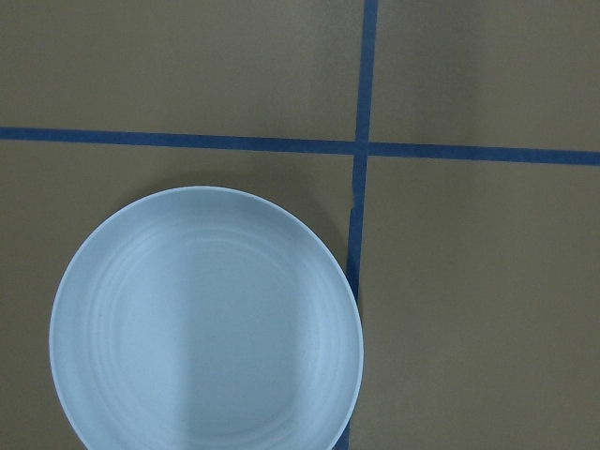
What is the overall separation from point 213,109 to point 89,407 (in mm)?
241

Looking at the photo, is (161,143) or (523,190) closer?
(523,190)

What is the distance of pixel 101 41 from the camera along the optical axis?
1.113 ft

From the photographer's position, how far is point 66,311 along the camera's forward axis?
319mm

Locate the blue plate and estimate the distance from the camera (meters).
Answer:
(207, 323), 0.331 meters

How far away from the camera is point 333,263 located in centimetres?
29.7

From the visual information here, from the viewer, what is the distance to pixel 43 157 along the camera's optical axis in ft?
1.131

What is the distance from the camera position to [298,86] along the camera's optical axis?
1.072 ft

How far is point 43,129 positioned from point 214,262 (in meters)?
0.174

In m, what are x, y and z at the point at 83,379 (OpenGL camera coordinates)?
(-0.162, -0.116, -0.322)

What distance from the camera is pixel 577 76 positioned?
31.0cm

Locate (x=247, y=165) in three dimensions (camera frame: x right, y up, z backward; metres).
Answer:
(-0.041, 0.045, -0.332)

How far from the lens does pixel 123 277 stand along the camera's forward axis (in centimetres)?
32.8

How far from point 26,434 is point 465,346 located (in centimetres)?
35.5

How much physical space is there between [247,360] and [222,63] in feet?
0.746

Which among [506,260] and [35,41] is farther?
[35,41]

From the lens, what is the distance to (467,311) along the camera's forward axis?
0.318m
